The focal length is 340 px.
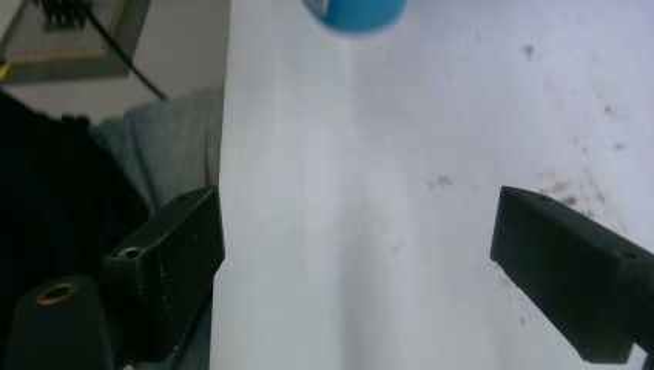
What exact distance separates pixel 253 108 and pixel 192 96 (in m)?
0.175

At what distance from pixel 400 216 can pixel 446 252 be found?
0.037m

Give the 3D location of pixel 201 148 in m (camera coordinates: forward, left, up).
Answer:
(0.375, 0.140, 0.040)

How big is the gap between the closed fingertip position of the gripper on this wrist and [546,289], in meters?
0.058

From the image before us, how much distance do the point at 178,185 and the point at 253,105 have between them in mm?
152

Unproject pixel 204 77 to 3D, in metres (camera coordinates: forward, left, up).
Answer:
(1.169, 0.427, 0.373)

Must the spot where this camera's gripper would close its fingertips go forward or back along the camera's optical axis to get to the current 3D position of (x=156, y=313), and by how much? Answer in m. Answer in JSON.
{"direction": "back", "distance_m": 0.046}

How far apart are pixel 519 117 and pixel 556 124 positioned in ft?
0.084

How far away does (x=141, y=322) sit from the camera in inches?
2.55

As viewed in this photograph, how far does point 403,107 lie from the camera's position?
0.862 ft

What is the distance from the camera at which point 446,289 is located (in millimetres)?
205

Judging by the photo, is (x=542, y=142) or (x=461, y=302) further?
(x=542, y=142)

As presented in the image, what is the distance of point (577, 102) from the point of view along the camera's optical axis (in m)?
0.251

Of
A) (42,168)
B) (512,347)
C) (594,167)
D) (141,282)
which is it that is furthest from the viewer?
(42,168)

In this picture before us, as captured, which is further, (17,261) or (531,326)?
(17,261)

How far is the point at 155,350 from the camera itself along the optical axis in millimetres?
66

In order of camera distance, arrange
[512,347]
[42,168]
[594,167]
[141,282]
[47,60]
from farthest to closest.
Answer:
[47,60], [42,168], [594,167], [512,347], [141,282]

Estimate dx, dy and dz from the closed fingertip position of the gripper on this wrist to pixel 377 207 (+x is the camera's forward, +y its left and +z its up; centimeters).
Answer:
(11.8, -2.6, -0.9)

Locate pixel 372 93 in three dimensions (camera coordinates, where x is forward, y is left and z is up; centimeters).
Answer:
(27.1, -3.7, 7.4)

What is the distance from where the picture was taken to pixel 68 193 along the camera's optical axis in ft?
0.938

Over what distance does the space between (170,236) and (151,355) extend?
0.024 m

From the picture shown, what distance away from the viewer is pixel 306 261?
219mm

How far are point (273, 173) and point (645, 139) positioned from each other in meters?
0.265

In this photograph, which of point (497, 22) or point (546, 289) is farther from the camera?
point (497, 22)

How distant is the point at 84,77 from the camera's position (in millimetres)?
1231

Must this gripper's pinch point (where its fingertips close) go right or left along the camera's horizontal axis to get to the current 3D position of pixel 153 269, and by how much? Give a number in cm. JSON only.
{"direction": "left", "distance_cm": 4.3}

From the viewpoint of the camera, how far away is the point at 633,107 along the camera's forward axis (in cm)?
24.6
